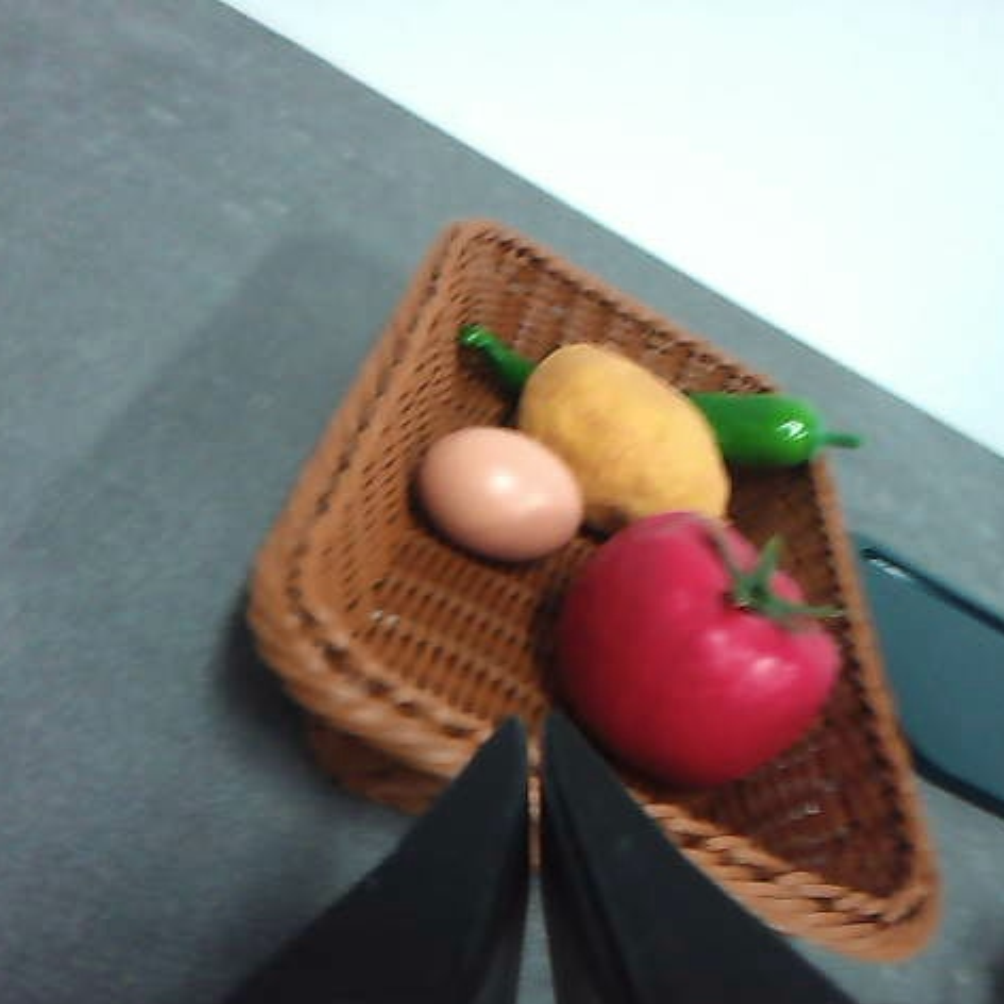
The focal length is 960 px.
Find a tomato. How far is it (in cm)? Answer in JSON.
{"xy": [696, 660], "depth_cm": 26.5}
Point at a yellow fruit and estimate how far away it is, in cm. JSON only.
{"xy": [639, 447], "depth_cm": 35.5}
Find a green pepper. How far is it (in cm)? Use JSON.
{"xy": [771, 430], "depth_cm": 41.3}
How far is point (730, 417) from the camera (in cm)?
41.9
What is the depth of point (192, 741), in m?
0.25
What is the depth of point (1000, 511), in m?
0.72
